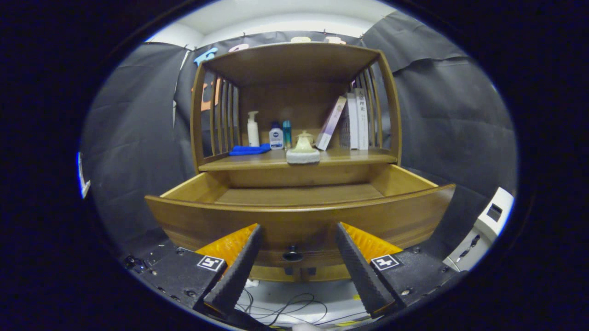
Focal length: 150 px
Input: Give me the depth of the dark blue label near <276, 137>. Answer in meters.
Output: 0.622
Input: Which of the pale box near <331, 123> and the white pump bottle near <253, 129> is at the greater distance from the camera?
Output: white pump bottle
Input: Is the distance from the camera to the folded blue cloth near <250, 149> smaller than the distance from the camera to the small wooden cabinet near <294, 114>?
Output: yes
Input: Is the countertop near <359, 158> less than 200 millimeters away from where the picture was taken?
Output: no
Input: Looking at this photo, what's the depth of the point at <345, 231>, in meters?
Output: 0.119
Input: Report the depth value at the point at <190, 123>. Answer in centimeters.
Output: 29.9
